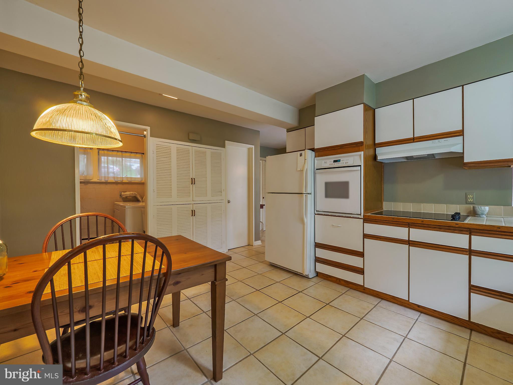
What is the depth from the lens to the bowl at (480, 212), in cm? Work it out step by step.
Opposite edges: (473, 209), (488, 209)
Real size across the view ≈ 15.1 cm
Apparent size = 488 - 473 = 15 px
Focal length ≈ 210 px
Distance from the camera = focal length · real size / apparent size = 210 · 15.1 / 15 = 211.4 cm
